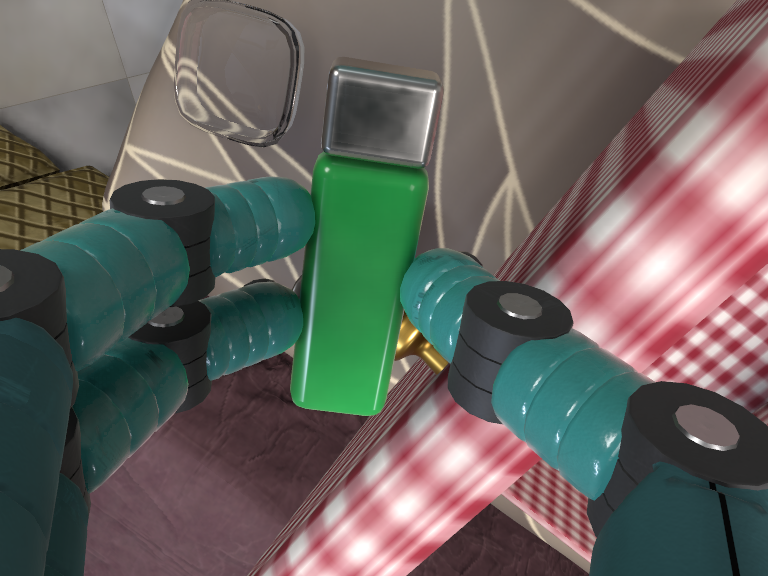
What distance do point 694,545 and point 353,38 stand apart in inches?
21.02

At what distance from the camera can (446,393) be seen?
0.181 m

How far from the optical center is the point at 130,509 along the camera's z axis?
31.49 inches

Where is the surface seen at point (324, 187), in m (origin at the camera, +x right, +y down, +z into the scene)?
(-0.011, -0.018, 0.115)

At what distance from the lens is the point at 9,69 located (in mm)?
1146

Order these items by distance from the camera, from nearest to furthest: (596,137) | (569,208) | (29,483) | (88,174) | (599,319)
(29,483)
(599,319)
(569,208)
(596,137)
(88,174)

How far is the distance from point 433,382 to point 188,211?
11.4 centimetres

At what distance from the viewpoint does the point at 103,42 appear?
1074mm

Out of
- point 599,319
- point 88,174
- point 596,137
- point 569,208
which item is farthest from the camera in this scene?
point 88,174

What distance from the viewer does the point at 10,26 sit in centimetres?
111.2

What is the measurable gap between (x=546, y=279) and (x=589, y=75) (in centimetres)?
39.5

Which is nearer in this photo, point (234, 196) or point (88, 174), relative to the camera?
point (234, 196)

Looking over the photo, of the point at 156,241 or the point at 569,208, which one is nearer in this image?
the point at 156,241

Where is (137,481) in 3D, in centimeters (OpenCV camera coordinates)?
(-30.7, 24.1, 78.3)

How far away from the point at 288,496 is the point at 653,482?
2.551ft

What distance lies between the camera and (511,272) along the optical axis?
10.21 inches

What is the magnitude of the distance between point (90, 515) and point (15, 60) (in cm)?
82.3

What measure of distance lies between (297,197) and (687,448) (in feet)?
0.243

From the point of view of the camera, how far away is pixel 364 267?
123 millimetres

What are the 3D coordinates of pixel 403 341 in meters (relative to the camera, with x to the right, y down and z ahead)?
(0.006, 0.017, 0.196)

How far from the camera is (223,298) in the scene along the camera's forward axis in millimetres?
121

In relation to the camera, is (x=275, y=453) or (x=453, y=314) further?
(x=275, y=453)

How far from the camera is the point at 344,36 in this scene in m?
0.540
